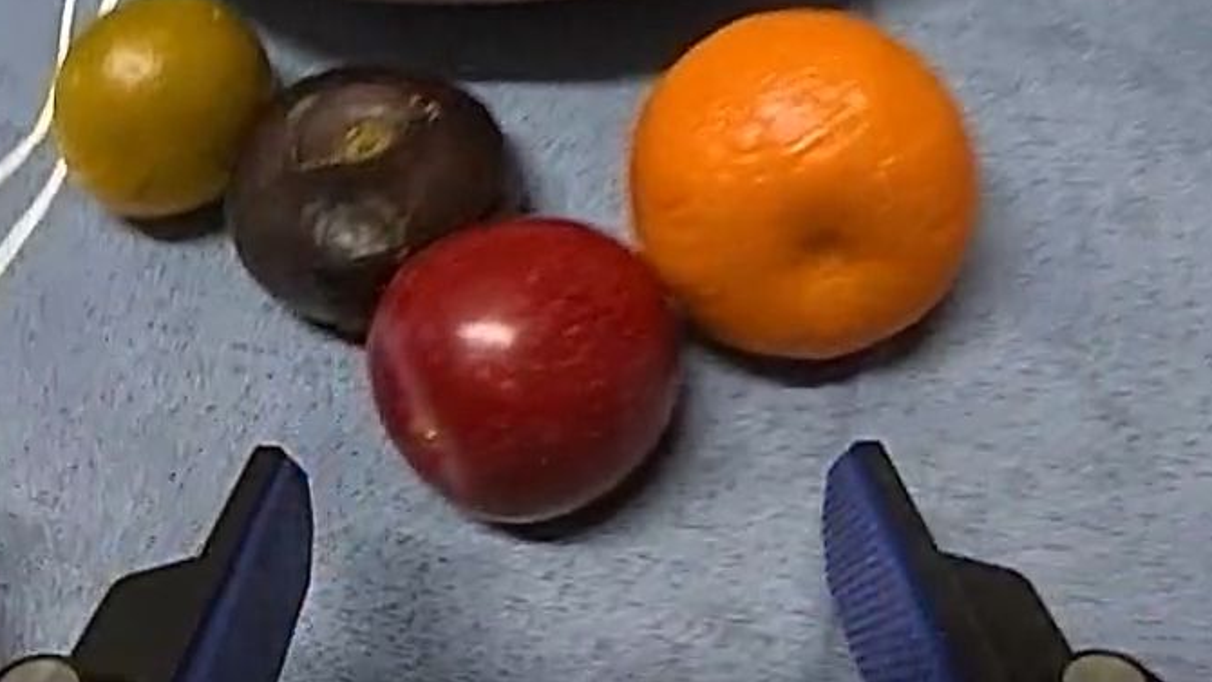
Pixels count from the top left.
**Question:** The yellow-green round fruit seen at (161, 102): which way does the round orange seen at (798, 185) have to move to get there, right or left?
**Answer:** left

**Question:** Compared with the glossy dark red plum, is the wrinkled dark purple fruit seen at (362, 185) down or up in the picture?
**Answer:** up

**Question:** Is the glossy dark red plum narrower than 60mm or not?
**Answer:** yes

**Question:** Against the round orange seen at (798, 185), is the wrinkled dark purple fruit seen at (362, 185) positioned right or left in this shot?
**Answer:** left

